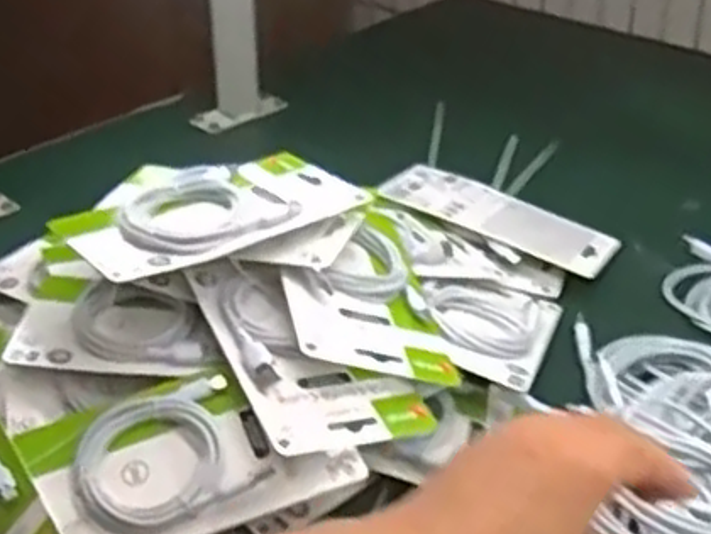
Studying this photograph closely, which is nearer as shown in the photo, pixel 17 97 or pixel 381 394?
pixel 381 394

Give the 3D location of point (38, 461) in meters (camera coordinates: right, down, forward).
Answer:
(-0.177, 0.109, 0.566)

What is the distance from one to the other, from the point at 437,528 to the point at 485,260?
16.74 inches

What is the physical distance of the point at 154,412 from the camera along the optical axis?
57.7 cm

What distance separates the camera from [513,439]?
42.4 centimetres

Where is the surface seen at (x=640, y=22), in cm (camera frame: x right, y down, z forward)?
(51.4, -44.1, 191.2)

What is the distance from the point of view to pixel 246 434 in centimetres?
58.1

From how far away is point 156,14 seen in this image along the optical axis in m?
1.025

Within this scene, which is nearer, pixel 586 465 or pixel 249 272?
pixel 586 465

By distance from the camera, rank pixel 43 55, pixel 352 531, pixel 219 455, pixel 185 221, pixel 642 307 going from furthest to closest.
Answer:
1. pixel 43 55
2. pixel 642 307
3. pixel 185 221
4. pixel 219 455
5. pixel 352 531

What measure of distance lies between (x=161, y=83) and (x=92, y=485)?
24.47 inches

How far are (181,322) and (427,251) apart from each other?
199 mm

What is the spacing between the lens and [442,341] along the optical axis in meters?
0.643

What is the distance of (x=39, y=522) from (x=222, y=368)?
5.53 inches

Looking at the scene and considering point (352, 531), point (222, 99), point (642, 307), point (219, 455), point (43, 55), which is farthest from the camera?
point (222, 99)

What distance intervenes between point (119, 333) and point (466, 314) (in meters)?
0.231

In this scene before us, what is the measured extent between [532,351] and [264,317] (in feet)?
0.583

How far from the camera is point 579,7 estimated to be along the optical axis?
2003mm

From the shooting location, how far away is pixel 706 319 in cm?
76.2

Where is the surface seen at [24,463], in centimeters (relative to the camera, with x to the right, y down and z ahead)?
(-18.4, 10.9, 56.3)

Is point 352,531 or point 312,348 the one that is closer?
point 352,531

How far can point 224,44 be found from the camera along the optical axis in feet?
3.387

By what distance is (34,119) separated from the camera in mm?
997
